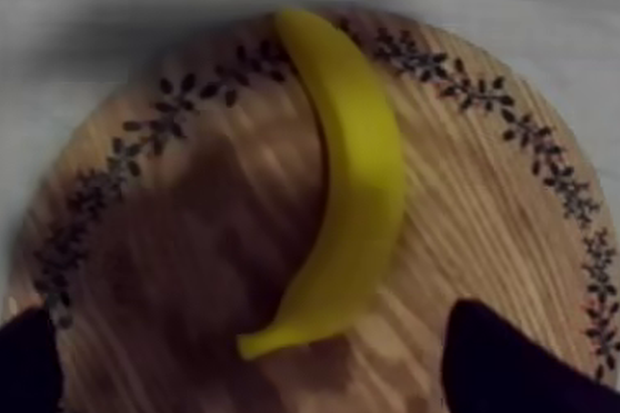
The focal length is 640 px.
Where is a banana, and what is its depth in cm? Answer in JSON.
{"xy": [356, 184], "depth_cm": 25.1}
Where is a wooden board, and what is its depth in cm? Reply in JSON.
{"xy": [496, 267], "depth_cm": 29.3}
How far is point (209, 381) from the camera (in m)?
0.268
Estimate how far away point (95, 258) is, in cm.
25.9
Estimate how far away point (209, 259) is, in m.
0.271
